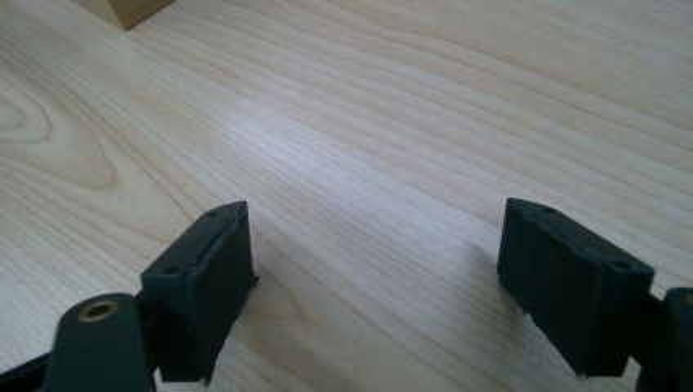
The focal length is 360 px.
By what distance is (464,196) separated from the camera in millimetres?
116

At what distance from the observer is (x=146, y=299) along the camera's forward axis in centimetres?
5.9

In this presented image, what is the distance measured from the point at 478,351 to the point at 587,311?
0.127ft

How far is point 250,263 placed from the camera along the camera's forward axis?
3.45 inches

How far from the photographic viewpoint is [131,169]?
121mm

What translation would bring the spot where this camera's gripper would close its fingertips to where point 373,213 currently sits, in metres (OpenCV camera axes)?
(0.000, -0.001, 0.000)

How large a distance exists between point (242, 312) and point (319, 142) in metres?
0.06

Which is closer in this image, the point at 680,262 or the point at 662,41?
the point at 680,262

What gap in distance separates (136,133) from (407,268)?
0.11 metres

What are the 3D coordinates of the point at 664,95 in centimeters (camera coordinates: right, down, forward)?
(12.4, -3.9, 13.7)

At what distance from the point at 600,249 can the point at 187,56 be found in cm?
15.8

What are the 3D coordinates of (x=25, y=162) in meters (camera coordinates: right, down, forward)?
(-0.112, -0.012, 0.123)

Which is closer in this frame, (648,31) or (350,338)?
(350,338)

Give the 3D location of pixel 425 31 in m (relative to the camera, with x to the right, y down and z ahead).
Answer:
(0.036, -0.073, 0.158)

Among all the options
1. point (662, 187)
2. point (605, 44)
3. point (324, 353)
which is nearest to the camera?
point (324, 353)

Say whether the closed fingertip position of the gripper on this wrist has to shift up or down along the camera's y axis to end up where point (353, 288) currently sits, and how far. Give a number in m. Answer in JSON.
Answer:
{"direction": "down", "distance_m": 0.020}

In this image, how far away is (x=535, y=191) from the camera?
4.58 inches

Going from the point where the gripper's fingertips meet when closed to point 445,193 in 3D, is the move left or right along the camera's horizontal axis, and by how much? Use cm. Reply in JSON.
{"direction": "right", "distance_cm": 2.4}

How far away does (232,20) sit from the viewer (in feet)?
0.53

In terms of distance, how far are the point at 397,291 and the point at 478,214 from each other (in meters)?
0.04

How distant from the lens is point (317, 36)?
0.16m

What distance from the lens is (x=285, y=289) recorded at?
0.10 meters

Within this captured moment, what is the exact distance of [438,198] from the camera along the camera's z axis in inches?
4.53

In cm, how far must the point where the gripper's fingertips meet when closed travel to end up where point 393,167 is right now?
2.0

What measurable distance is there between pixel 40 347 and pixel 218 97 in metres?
0.10

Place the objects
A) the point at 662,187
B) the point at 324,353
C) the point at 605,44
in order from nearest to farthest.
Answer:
the point at 324,353 < the point at 662,187 < the point at 605,44
